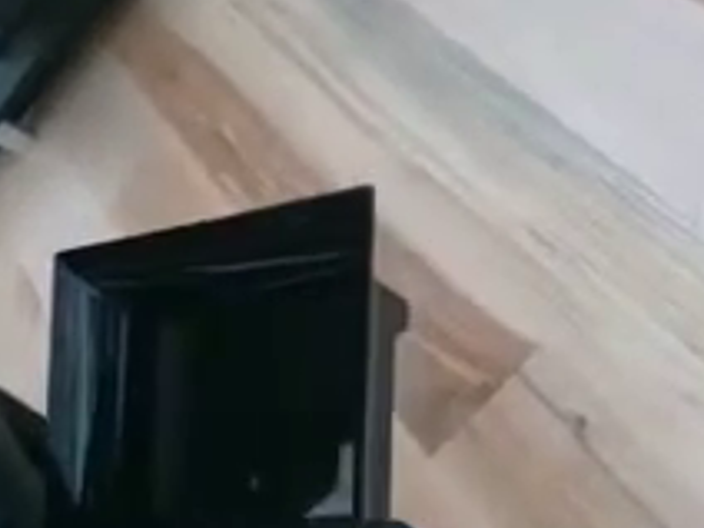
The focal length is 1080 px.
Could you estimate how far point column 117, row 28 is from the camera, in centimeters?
The camera is 45.5cm from point column 117, row 28.

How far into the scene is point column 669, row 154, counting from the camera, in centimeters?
I'd estimate 27.7cm.

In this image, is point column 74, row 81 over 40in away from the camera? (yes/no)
no

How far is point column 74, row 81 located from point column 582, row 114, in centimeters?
About 24.5cm apart.

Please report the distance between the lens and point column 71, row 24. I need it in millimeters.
About 447mm.

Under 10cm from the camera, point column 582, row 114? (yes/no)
no

